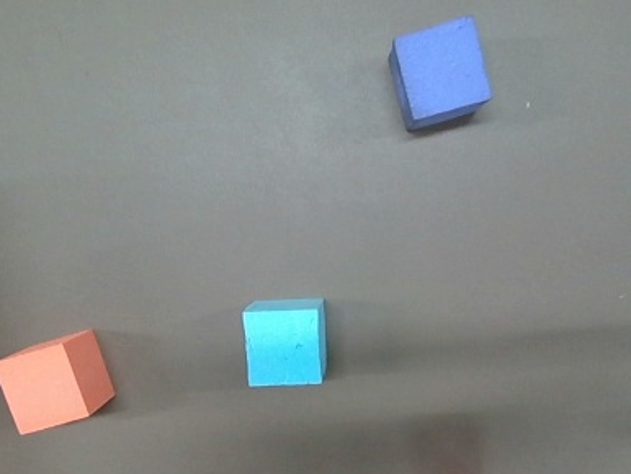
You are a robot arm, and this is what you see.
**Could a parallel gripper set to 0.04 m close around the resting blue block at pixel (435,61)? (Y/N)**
N

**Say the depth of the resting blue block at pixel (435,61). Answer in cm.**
45.1 cm

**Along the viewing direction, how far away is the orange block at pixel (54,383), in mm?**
494 mm

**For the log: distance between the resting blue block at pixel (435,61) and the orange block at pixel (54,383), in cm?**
37.7 cm

